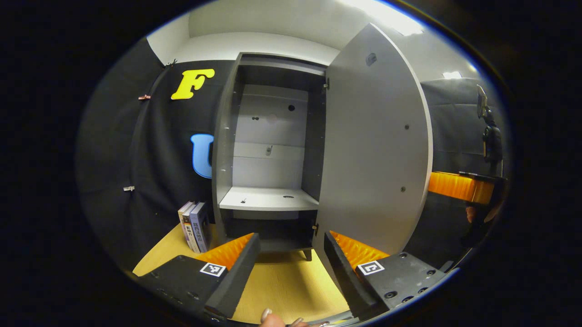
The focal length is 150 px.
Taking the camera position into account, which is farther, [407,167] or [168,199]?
[168,199]

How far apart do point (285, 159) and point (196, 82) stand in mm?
914

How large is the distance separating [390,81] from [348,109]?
6.34 inches

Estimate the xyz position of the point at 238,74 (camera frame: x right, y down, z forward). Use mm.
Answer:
(-207, -418, 454)

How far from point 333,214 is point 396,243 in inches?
9.23

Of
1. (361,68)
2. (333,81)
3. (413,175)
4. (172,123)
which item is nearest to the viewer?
(413,175)

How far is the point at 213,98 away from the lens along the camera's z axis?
2.531ft

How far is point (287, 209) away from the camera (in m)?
0.454

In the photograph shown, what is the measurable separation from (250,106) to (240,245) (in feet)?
2.365

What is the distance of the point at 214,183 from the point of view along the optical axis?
0.395 metres

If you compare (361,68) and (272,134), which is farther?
(272,134)

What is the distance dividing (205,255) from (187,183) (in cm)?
87.9

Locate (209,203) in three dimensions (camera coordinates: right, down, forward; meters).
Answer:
(-0.511, 0.277, 0.797)

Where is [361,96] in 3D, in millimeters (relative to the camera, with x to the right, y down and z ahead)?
(179, -193, 292)

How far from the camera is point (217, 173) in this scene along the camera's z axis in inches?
15.78

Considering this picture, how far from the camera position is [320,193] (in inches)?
19.20

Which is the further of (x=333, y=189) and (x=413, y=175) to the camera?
(x=333, y=189)

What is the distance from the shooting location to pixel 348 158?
0.351 m

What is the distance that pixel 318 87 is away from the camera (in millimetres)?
568

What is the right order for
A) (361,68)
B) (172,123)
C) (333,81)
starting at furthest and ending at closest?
(172,123)
(333,81)
(361,68)

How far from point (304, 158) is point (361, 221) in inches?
19.64

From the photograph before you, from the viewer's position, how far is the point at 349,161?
1.143ft

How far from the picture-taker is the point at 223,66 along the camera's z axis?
77.7cm
